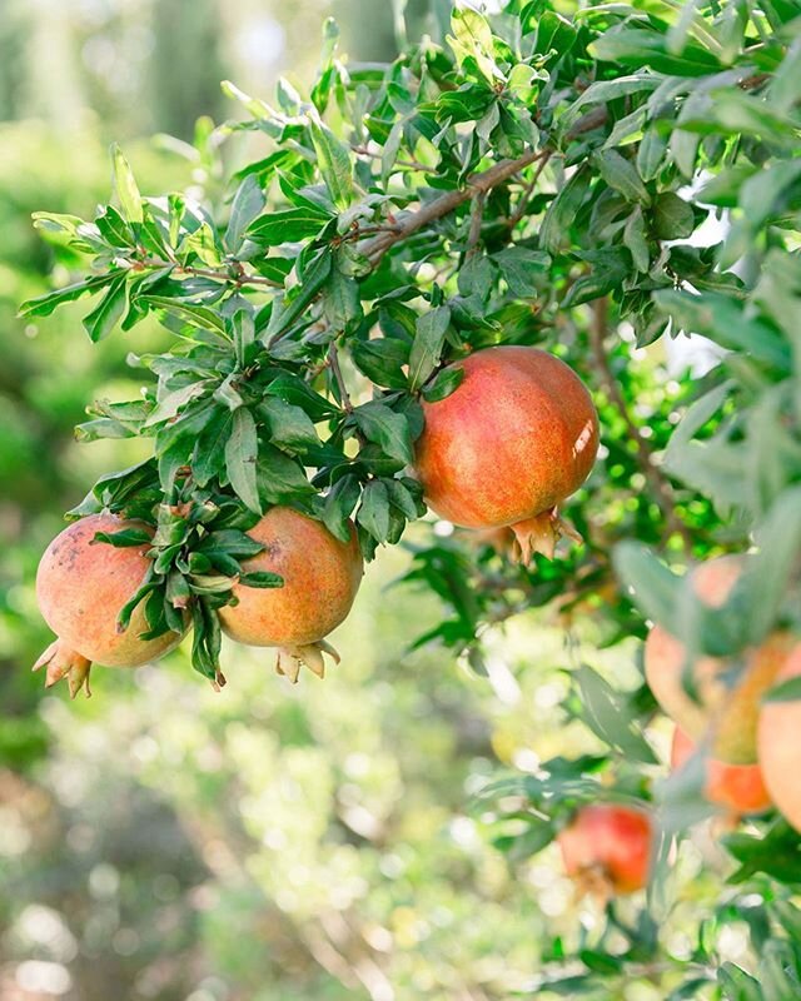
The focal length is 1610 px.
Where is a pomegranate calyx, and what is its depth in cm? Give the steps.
Pixel: (540, 536)
Opposite edges: (510, 552), (568, 523)
Apparent size = √((568 − 510)² + (552 − 523)²) = 65 px
Real size ≈ 3.3 cm
Distance = focal length × real size / apparent size = 1610 × 3.3 / 65 = 81.7 cm
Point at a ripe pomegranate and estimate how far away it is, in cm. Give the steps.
Pixel: (508, 444)
Opposite edges: (491, 527), (531, 349)
Apparent size = √((531 − 491)² + (527 − 349)²) = 182 px
Real size ≈ 8.7 cm
Distance = focal length × real size / apparent size = 1610 × 8.7 / 182 = 77.0 cm
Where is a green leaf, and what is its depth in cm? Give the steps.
Pixel: (652, 53)
Opposite edges: (592, 41), (721, 66)
Apparent size = √((721 − 592)² + (66 − 41)²) = 131 px
Real size ≈ 5.5 cm
Distance = focal length × real size / apparent size = 1610 × 5.5 / 131 = 67.6 cm
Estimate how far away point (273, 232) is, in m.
0.787
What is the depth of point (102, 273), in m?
0.808
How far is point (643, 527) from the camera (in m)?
1.192
